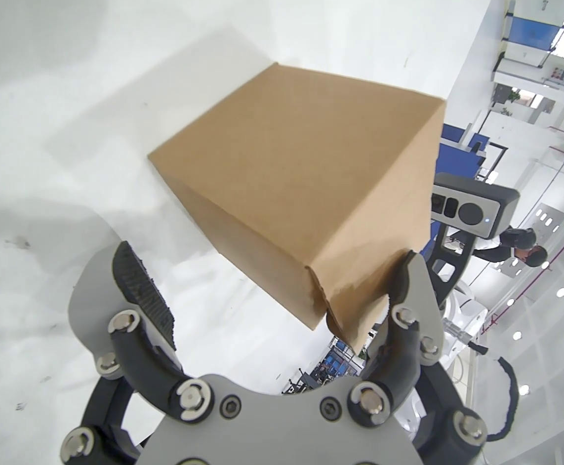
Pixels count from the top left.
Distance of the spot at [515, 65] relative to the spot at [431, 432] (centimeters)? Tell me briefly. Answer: Best guess: 667.4 centimeters.
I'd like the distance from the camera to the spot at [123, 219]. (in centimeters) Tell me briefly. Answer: Looks like 9.7 centimeters.
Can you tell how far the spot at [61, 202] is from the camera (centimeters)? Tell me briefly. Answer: Approximately 7.6 centimeters.
